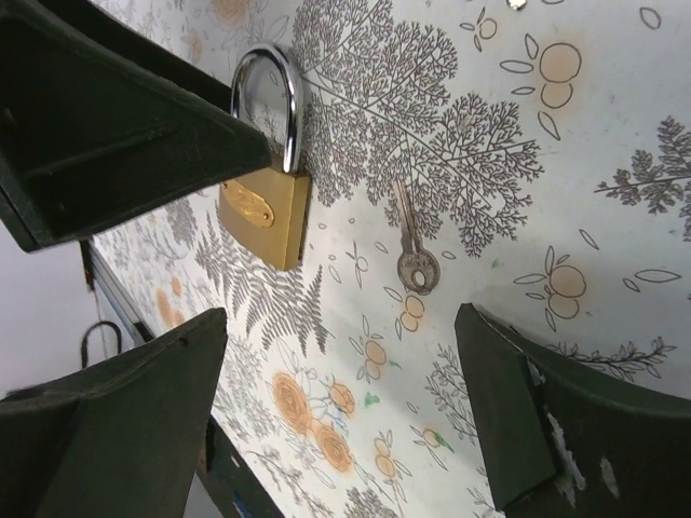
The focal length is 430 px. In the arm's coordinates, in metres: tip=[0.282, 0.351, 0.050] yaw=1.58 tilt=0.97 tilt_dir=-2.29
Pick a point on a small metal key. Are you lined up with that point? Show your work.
Small metal key: at (418, 267)
Where the gripper would land, going straight down: (406, 294)
Gap right in the image: about 0.006 m
Gap up in the image: about 0.013 m
Image right, in the arm's axes = (cos(yaw), sin(yaw)) = (cos(1.58), sin(1.58)) = (-0.009, 1.000)
Image up, in the arm's axes = (-sin(yaw), cos(yaw)) = (-1.000, -0.009)
Move = gap right * image right + gap up * image up = 0.006 * (-0.009, 1.000) + 0.013 * (-1.000, -0.009) = (-0.013, 0.006) m
Target = tip + move = (0.282, 0.351) + (-0.013, 0.006) = (0.269, 0.357) m
Distance to move = sqrt((-0.013)^2 + 0.006^2) = 0.014 m
Lined up (within 0.02 m)? 0.014 < 0.02, so yes
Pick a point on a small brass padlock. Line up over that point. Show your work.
Small brass padlock: at (262, 204)
Where the gripper would land, going straight down: (406, 294)
Gap right in the image: about -0.076 m
Gap up in the image: about 0.030 m
Image right, in the arm's axes = (cos(yaw), sin(yaw)) = (cos(1.58), sin(1.58)) = (-0.009, 1.000)
Image up, in the arm's axes = (-sin(yaw), cos(yaw)) = (-1.000, -0.009)
Move = gap right * image right + gap up * image up = -0.076 * (-0.009, 1.000) + 0.030 * (-1.000, -0.009) = (-0.029, -0.076) m
Target = tip + move = (0.282, 0.351) + (-0.029, -0.076) = (0.253, 0.275) m
Distance to move = sqrt((-0.029)^2 + (-0.076)^2) = 0.081 m
Lined up before the move (within 0.02 m)? 0.081 >= 0.02, so no
